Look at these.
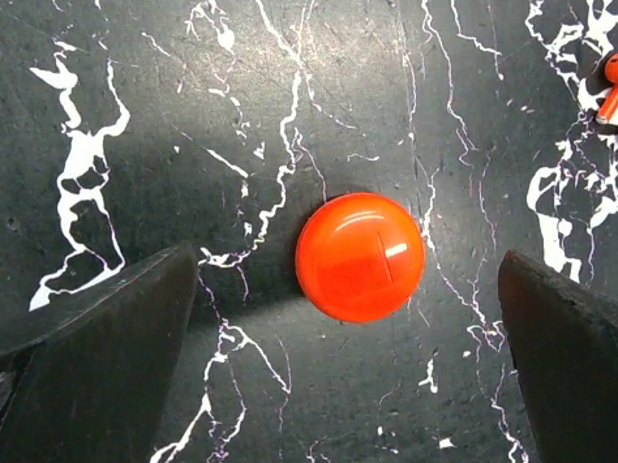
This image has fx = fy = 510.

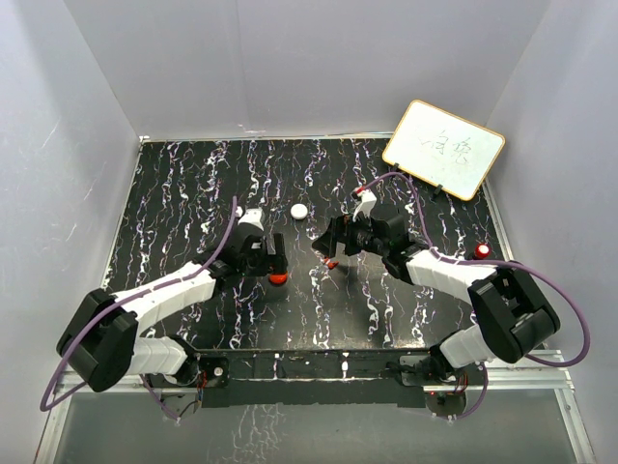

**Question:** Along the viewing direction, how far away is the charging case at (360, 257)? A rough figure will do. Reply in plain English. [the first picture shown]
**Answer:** 18cm or so.

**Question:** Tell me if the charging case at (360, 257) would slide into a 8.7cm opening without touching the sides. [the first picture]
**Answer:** yep

